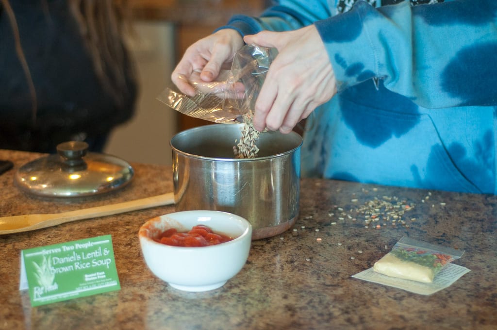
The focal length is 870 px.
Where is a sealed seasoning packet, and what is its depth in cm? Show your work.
Location: (415, 260)
Endpoints: (372, 267), (463, 253)
Apparent span = √((463 - 372)² + (267 - 253)²) = 92 px
Physical span ≈ 10.5 cm
Depth = focal length × physical span / apparent span = 870 × 10.5 / 92 = 99.3 cm
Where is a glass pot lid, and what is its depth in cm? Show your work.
Location: (73, 173)
Endpoints: (15, 176), (132, 170)
Apparent span = √((132 - 15)² + (176 - 170)²) = 117 px
Physical span ≈ 16.6 cm
Depth = focal length × physical span / apparent span = 870 × 16.6 / 117 = 123.4 cm
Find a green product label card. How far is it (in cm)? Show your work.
Location: (69, 270)
Endpoints: (20, 279), (115, 262)
Apparent span = √((115 - 20)² + (279 - 262)²) = 97 px
Physical span ≈ 10.4 cm
Depth = focal length × physical span / apparent span = 870 × 10.4 / 97 = 93.3 cm
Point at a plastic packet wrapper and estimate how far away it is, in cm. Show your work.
Location: (225, 88)
Endpoints: (181, 112), (276, 54)
Apparent span = √((276 - 181)² + (112 - 54)²) = 111 px
Physical span ≈ 14.6 cm
Depth = focal length × physical span / apparent span = 870 × 14.6 / 111 = 114.4 cm
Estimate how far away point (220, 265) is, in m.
0.931
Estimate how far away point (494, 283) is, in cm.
97.6
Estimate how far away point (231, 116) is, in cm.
112.7
